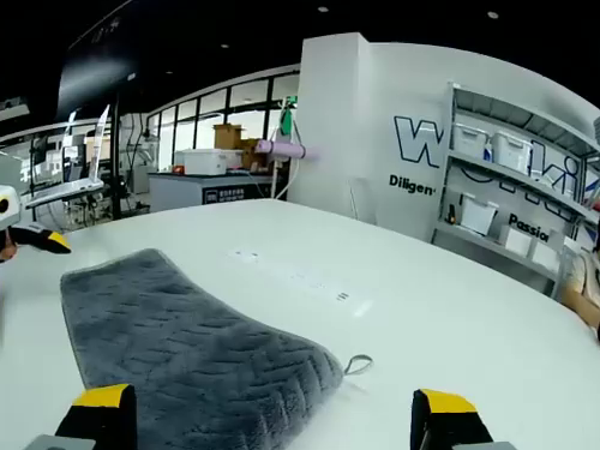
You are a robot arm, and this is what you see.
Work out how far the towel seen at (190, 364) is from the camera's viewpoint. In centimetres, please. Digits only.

16.5

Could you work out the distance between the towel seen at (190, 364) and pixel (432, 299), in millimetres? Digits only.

415

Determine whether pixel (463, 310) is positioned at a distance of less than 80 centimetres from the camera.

yes

